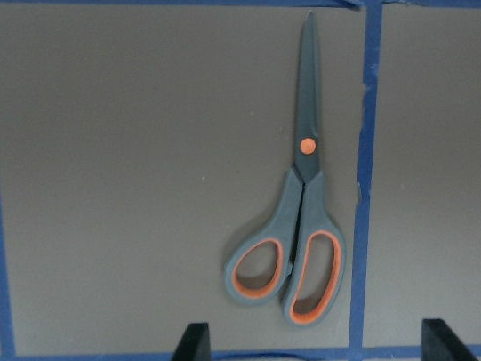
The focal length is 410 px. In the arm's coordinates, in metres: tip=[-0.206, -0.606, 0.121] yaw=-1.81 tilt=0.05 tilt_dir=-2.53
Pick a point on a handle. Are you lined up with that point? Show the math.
Handle: at (315, 221)
Going straight down, the gripper lands at: (295, 248)
Offset right in the image ≈ 0.013 m
Offset up in the image ≈ 0.019 m
Image right, in the arm's axes = (cos(yaw), sin(yaw)) = (cos(-1.81), sin(-1.81)) = (-0.237, -0.972)
Image up, in the arm's axes = (-sin(yaw), cos(yaw)) = (0.972, -0.237)
Move = offset right × image right + offset up × image up = 0.013 × (-0.237, -0.972) + 0.019 × (0.972, -0.237) = (0.015, -0.017) m
Goal = tip + move = (-0.206, -0.606) + (0.015, -0.017) = (-0.191, -0.623) m
Distance to move = √(0.015² + (-0.017)²) = 0.023 m
Lined up (within 0.02 m)? 0.023 ≥ 0.02, so no
